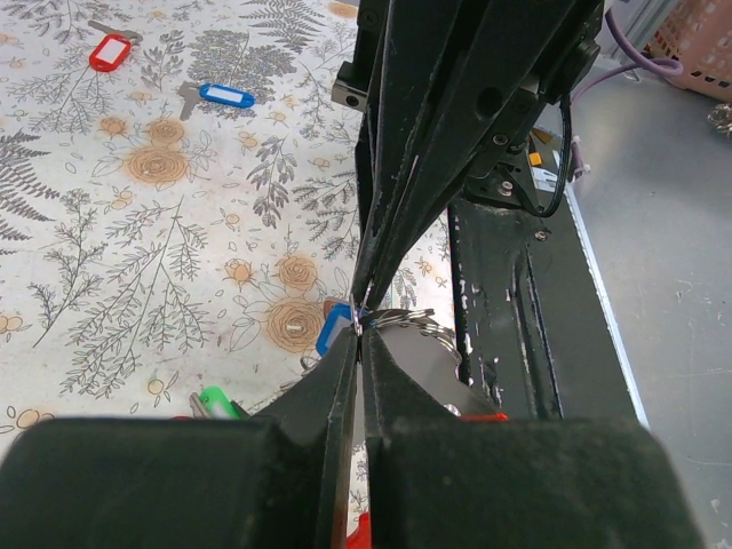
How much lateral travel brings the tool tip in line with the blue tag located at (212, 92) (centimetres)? 13.5 cm to the left
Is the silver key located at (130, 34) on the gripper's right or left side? left
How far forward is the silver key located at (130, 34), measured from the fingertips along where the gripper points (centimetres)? roughly 37.2 cm
